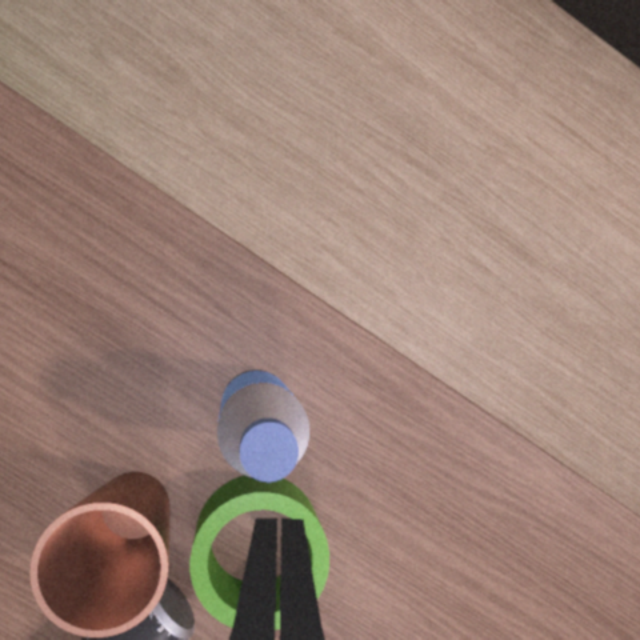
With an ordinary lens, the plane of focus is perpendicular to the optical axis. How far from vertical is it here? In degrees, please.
80
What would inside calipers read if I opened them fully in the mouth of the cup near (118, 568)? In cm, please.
7.1
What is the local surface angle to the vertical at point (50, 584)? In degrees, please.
5
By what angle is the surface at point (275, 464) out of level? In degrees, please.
0
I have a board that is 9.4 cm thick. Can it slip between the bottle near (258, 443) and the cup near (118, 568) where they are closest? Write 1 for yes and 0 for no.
0
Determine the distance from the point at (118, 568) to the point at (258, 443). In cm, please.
18.8
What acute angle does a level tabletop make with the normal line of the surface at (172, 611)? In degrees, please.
1
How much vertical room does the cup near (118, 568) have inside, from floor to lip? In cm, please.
10.3
